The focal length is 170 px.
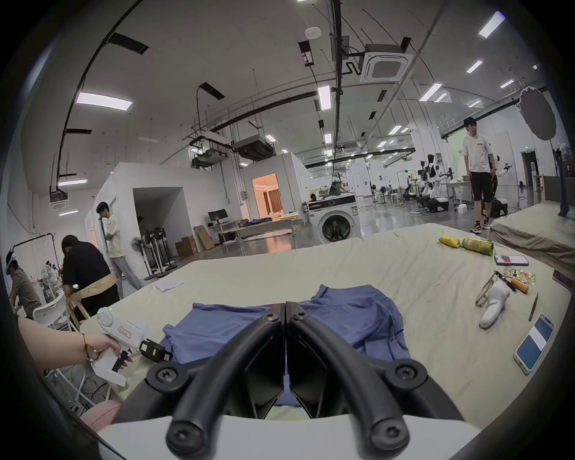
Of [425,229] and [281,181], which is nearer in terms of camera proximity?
[425,229]

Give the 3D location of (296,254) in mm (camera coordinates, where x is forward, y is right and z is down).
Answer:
(1018, 55, 145)

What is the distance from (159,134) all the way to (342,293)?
334.90 inches

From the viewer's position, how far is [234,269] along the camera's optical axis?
0.965m

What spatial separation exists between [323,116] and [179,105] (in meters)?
6.581

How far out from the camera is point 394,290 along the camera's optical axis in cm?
42.1

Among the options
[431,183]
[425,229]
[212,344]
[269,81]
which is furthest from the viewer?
[269,81]

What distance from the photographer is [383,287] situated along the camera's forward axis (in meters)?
0.457

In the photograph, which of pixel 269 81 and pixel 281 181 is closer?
pixel 269 81

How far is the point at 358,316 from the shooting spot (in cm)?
35.7

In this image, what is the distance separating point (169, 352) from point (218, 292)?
37.6cm

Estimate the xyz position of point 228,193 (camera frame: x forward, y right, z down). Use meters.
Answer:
(6.668, -2.448, -1.546)

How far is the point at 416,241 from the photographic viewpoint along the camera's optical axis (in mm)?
698

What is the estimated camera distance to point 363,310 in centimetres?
37.1

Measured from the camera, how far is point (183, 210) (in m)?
5.028

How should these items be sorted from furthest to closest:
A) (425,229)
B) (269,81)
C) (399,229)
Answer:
1. (269,81)
2. (399,229)
3. (425,229)

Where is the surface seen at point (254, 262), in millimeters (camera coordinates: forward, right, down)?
(1031, -206, 199)

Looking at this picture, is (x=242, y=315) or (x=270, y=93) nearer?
(x=242, y=315)

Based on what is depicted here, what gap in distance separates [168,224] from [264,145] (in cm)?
460.0

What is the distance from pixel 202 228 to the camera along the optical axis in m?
5.404

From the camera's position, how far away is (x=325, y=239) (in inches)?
81.09

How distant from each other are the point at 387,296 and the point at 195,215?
6047mm

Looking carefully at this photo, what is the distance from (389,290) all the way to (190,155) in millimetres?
9209
